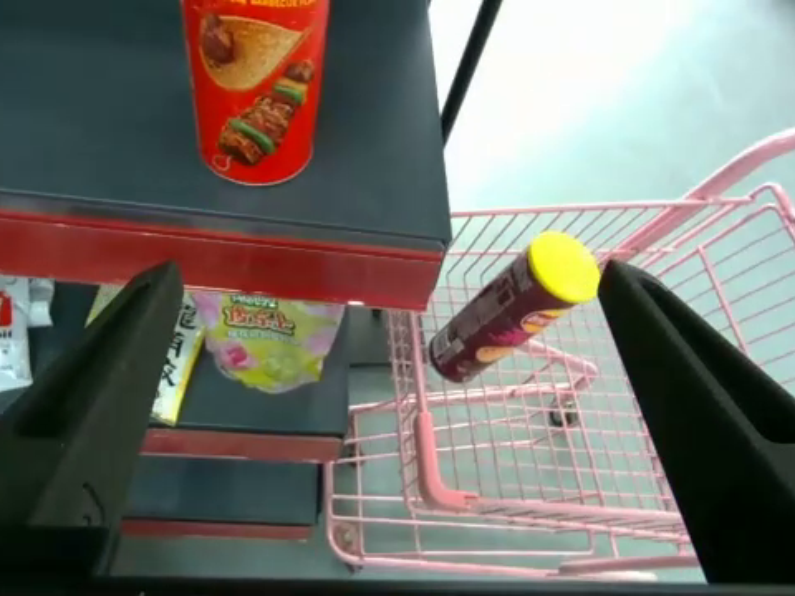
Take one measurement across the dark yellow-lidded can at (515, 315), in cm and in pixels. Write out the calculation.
Real size ≈ 6.3 cm
Edges: (493, 280), (530, 337)
Size in the image = √((530 − 493)² + (337 − 280)²) = 68 px
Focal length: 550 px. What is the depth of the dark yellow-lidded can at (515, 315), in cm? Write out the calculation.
Depth = focal length × real size / size in the image = 550 × 6.3 / 68 = 51.0 cm
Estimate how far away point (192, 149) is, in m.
0.312
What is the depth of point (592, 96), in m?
2.040
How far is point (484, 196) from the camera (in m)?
1.727
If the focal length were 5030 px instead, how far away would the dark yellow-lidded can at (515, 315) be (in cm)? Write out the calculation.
Depth = focal length × real size / size in the image = 5030 × 6.3 / 68 = 466.0 cm
